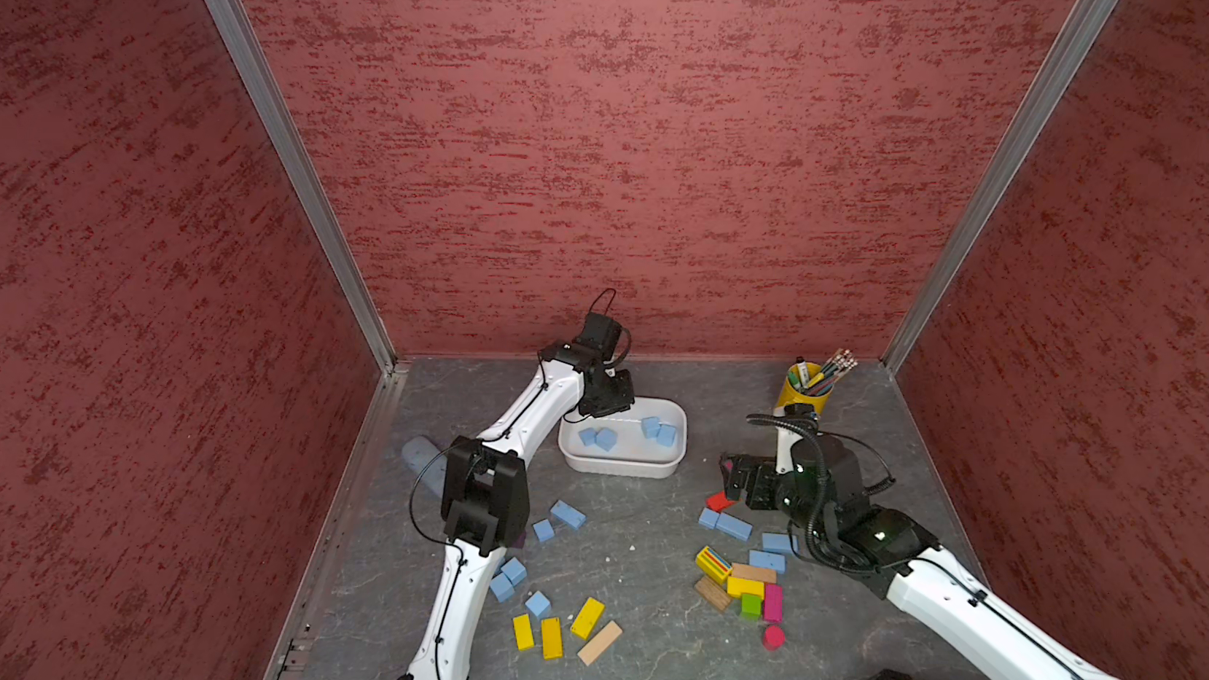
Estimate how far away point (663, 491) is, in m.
1.01
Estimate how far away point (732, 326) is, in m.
1.18
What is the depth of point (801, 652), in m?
0.83
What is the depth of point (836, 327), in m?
1.19
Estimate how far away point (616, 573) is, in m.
0.91
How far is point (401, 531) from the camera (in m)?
0.96
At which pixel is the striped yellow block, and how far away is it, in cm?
(710, 562), 89.9 cm
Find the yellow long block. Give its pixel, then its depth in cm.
(587, 620), 85.0 cm
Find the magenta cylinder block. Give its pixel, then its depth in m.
(773, 638), 0.828 m
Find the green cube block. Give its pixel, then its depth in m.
(750, 608), 0.846 m
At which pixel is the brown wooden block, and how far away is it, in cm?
(705, 585), 88.6 cm
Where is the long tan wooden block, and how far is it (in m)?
(592, 649), 0.821 m
